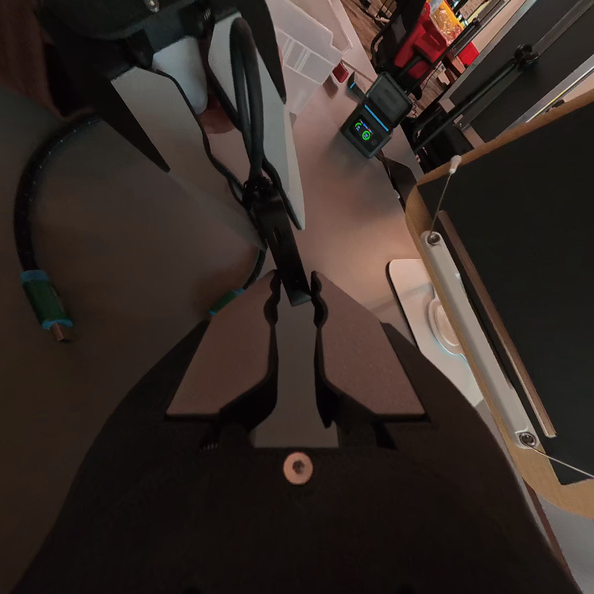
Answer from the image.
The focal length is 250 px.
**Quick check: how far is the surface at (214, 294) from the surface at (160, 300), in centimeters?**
4.0 cm

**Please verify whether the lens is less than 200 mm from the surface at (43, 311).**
Yes

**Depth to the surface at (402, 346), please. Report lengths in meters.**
0.085 m

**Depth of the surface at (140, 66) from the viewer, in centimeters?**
11.7 cm

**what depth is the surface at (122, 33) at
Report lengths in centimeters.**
10.7 cm

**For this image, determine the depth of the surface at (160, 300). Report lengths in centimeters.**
17.8 cm

